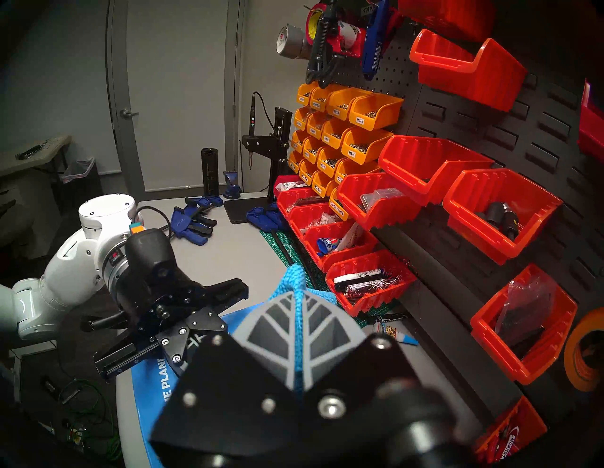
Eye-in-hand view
1. How far does pixel x=163, y=142 lie from the point of view of this shot? (Unit: centimetres) Roughly is fine. Return JSON.
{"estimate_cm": 202}
2. Depth to pixel x=362, y=17, please. (Unit: centimetres) Roughly is fine. Return JSON.
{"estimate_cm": 50}
3. For this photo, is pixel x=428, y=332 or pixel x=421, y=328 closer to the camera? Return JSON.
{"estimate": "pixel x=428, y=332"}
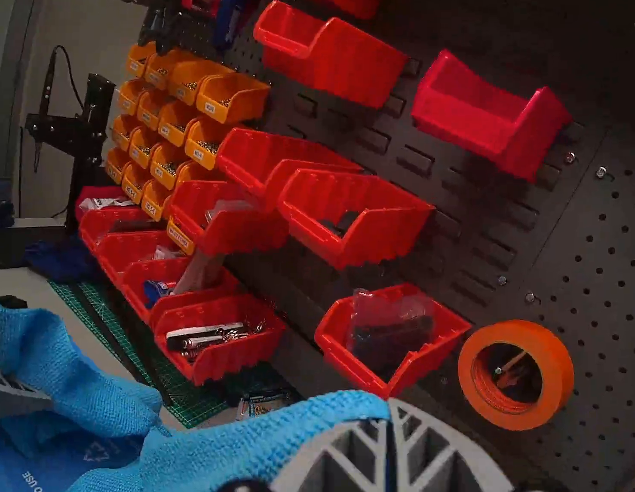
4. How far does pixel x=100, y=290 lie from the point of view of this shot? (Unit: centimetres) Roughly is fine. Return JSON.
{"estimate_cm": 84}
5. Depth to pixel x=273, y=274, please. (Unit: centimetres) Roughly is fine. Return JSON.
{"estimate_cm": 71}
6. For this photo, is pixel x=431, y=200 or pixel x=561, y=315 closer to the camera? Return JSON.
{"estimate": "pixel x=561, y=315"}
